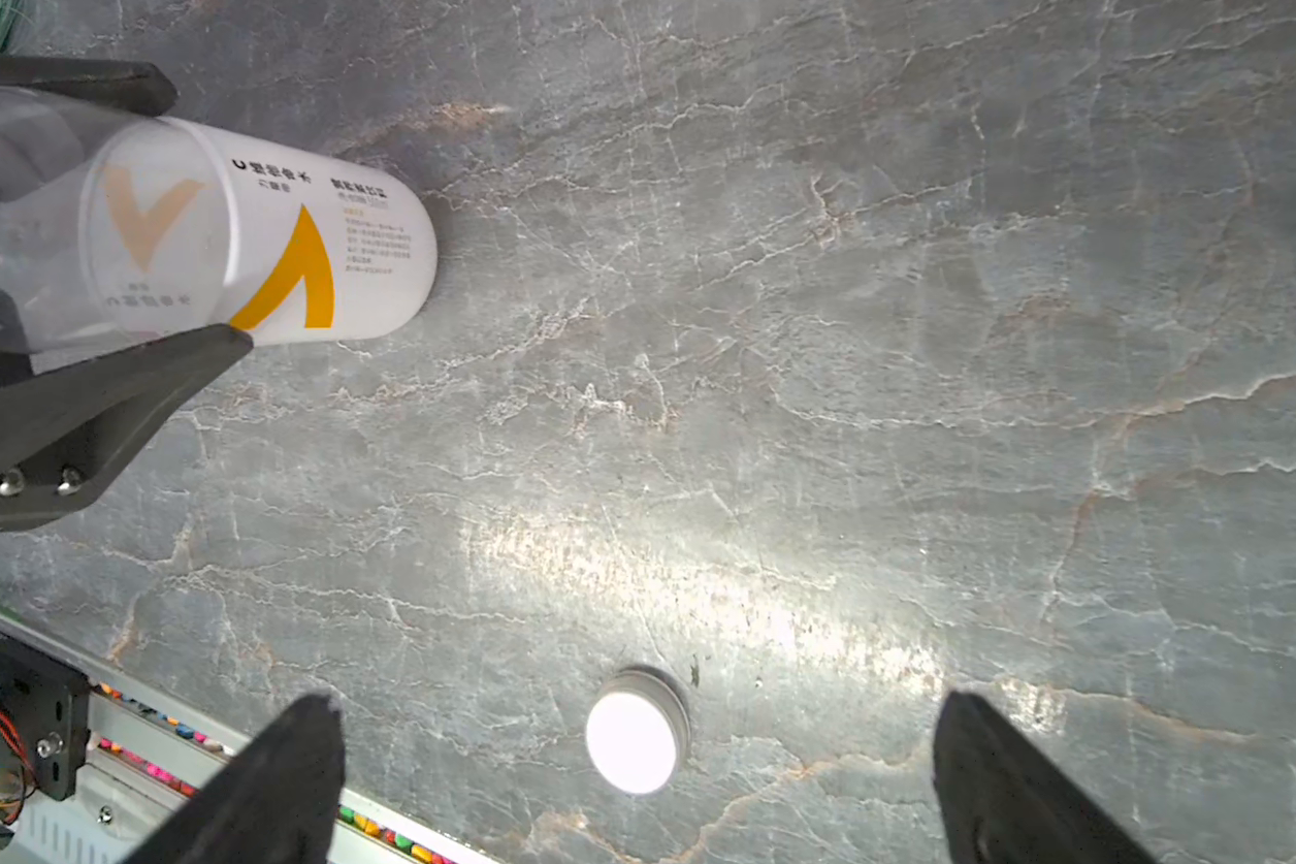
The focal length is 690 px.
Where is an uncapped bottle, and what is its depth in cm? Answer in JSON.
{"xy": [0, 217], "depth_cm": 14.7}
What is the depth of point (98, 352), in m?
0.17
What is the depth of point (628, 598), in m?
0.27
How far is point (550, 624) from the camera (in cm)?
28.8
